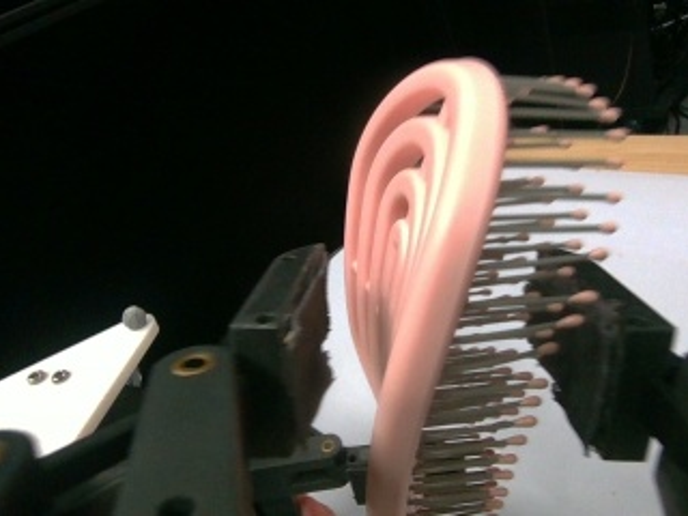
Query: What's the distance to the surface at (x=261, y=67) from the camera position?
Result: 109.2 centimetres
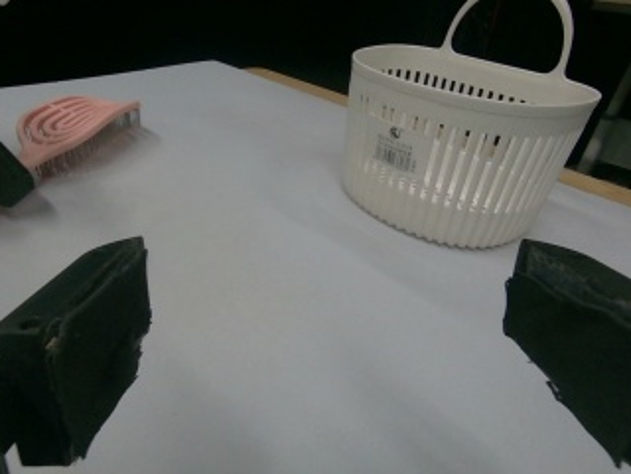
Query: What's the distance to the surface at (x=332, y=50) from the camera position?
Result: 161.3 centimetres
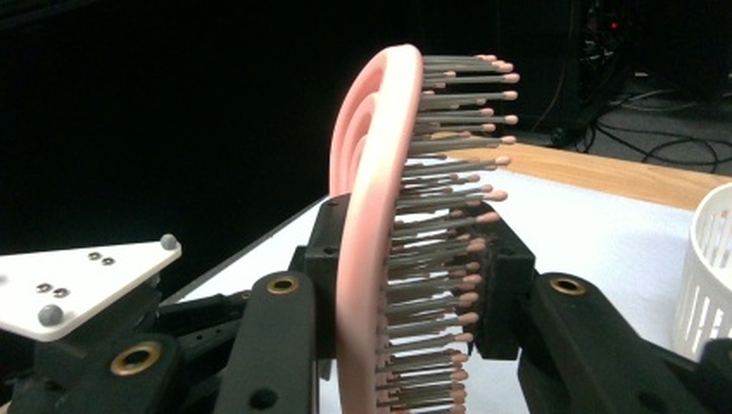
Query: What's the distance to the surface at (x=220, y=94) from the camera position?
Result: 101.0 centimetres
